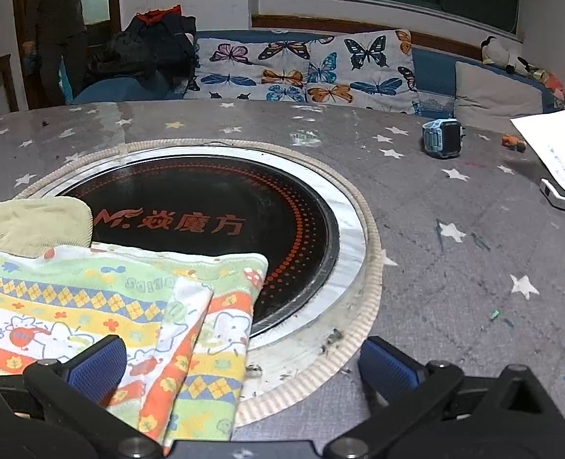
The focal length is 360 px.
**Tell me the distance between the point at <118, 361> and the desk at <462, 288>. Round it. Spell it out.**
Nineteen centimetres.

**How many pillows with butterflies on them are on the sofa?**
There are two butterfly pillows on the sofa.

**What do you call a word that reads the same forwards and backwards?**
A palindrome

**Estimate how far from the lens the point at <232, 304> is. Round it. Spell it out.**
Seventeen centimetres.

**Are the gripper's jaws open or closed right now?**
The gripper is open, with a wide gap between its two jaws.

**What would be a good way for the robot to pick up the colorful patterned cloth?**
Pinch a raised fold or edge of the cloth gently and lift it slowly so it doesn't snag or drag other things along.

